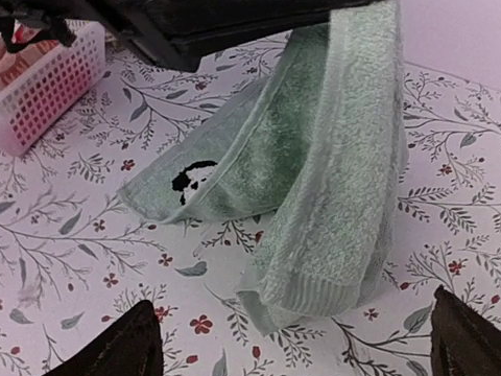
Is the white basket located at (x=29, y=106)'s pixel x-coordinate less than half the image width?
[1] yes [2] no
1
If I poke the white basket located at (x=29, y=106) on its right side, will it slide toward the centre of the photo?
[1] yes [2] no
2
